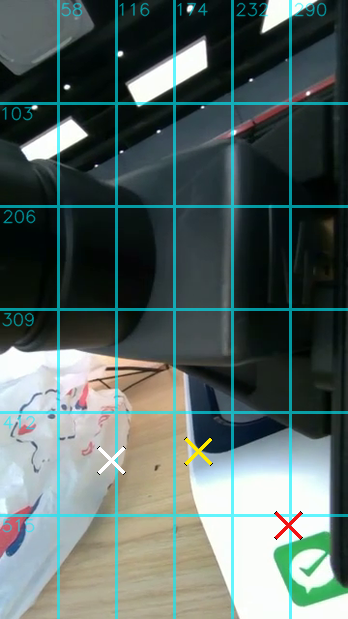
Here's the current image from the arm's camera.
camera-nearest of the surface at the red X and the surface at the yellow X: The surface at the red X
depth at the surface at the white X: 219 millimetres
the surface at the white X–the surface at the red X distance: 164 millimetres
